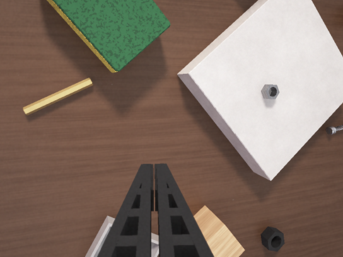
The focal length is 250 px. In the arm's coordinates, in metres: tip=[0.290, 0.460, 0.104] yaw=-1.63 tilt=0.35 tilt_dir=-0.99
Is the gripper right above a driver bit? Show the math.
Driver bit: at (57, 96)
Spot straight below the gripper: (110, 119)
Error right in the image ≈ -0.051 m
Error up in the image ≈ 0.026 m
Image right, in the arm's axes = (cos(yaw), sin(yaw)) = (cos(-1.63), sin(-1.63)) = (-0.059, -0.998)
Image up, in the arm's axes = (-sin(yaw), cos(yaw)) = (0.998, -0.059)
Move = error right × image right + error up × image up = -0.051 × (-0.059, -0.998) + 0.026 × (0.998, -0.059) = (0.029, 0.049) m
Goal = tip + move = (0.290, 0.460) + (0.029, 0.049) = (0.319, 0.509) m
Distance to move = √(0.029² + 0.049²) = 0.057 m
Lined up (within 0.02 m)? 0.057 ≥ 0.02, so no
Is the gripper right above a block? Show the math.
Block: at (217, 235)
Spot straight below the gripper: (110, 119)
Error right in the image ≈ 0.106 m
Error up in the image ≈ -0.126 m
Image right, in the arm's axes = (cos(yaw), sin(yaw)) = (cos(-1.63), sin(-1.63)) = (-0.059, -0.998)
Image up, in the arm's axes = (-sin(yaw), cos(yaw)) = (0.998, -0.059)
Move = error right × image right + error up × image up = 0.106 × (-0.059, -0.998) + (-0.126) × (0.998, -0.059) = (-0.132, -0.098) m
Goal = tip + move = (0.290, 0.460) + (-0.132, -0.098) = (0.158, 0.362) m
Distance to move = √((-0.132)² + (-0.098)²) = 0.164 m
Lined up (within 0.02 m)? 0.164 ≥ 0.02, so no
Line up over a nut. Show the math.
Nut: at (274, 91)
Spot straight below the gripper: (110, 119)
Error right in the image ≈ 0.180 m
Error up in the image ≈ 0.026 m
Image right, in the arm's axes = (cos(yaw), sin(yaw)) = (cos(-1.63), sin(-1.63)) = (-0.059, -0.998)
Image up, in the arm's axes = (-sin(yaw), cos(yaw)) = (0.998, -0.059)
Move = error right × image right + error up × image up = 0.180 × (-0.059, -0.998) + 0.026 × (0.998, -0.059) = (0.015, -0.181) m
Goal = tip + move = (0.290, 0.460) + (0.015, -0.181) = (0.305, 0.279) m
Distance to move = √(0.015² + (-0.181)²) = 0.182 m
Lined up to begin with (within 0.02 m)? 0.182 ≥ 0.02, so no
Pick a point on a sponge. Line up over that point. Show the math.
Sponge: at (101, 4)
Spot straight below the gripper: (110, 119)
Error right in the image ≈ -0.007 m
Error up in the image ≈ 0.108 m
Image right, in the arm's axes = (cos(yaw), sin(yaw)) = (cos(-1.63), sin(-1.63)) = (-0.059, -0.998)
Image up, in the arm's axes = (-sin(yaw), cos(yaw)) = (0.998, -0.059)
Move = error right × image right + error up × image up = -0.007 × (-0.059, -0.998) + 0.108 × (0.998, -0.059) = (0.108, 0.001) m
Goal = tip + move = (0.290, 0.460) + (0.108, 0.001) = (0.398, 0.461) m
Distance to move = √(0.108² + 0.001²) = 0.108 m
Lined up to begin with (within 0.02 m)? 0.108 ≥ 0.02, so no
